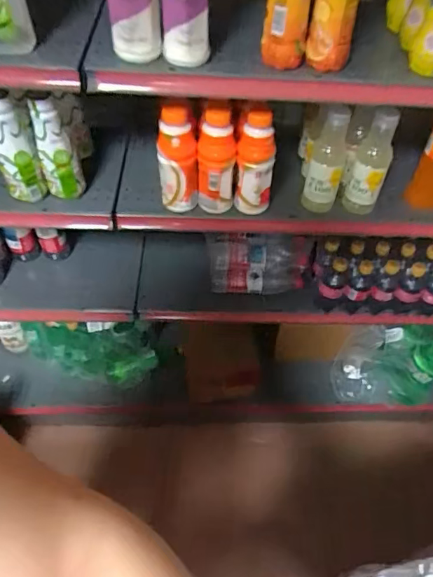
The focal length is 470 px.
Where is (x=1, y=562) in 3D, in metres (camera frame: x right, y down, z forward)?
(-0.109, 0.140, 0.247)

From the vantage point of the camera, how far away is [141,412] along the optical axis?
1.468 m

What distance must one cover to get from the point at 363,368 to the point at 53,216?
0.954m

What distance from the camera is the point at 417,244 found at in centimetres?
106.0

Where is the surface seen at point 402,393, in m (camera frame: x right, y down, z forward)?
(0.557, 0.314, 1.372)

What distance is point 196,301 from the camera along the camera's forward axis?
1.214m

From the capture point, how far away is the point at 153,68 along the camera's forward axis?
26.81 inches

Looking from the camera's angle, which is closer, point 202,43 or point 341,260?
point 202,43

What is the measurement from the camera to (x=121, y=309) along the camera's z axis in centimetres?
117.9

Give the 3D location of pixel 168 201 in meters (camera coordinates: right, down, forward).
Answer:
(-0.089, -0.164, 0.890)

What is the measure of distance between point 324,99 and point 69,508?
63.1 cm

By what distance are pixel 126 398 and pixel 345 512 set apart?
0.957 metres

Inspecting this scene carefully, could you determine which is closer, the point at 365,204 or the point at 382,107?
the point at 382,107

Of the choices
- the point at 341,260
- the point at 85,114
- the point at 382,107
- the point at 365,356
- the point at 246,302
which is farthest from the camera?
the point at 365,356

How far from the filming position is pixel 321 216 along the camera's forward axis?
928 mm

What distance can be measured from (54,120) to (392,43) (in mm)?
568

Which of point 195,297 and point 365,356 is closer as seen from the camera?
point 195,297

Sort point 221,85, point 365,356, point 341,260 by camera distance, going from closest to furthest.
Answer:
point 221,85
point 341,260
point 365,356

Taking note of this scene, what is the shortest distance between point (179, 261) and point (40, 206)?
15.16 inches

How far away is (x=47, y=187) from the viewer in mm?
905

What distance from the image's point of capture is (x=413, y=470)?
1.672 metres

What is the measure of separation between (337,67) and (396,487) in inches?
60.75

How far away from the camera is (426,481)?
5.417 ft
